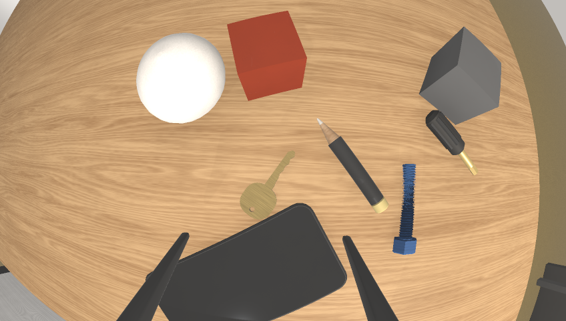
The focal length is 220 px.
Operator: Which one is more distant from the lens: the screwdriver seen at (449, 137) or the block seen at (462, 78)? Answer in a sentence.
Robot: Comparing the screwdriver seen at (449, 137) with the block seen at (462, 78), the object at greater depth is the screwdriver.
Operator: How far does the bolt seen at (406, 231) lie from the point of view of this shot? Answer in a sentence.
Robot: The bolt seen at (406, 231) is at a depth of 148mm.
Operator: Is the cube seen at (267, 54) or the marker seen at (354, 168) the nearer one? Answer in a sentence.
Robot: Of the two, the cube seen at (267, 54) and the marker seen at (354, 168), the one nearest the camera is the cube.
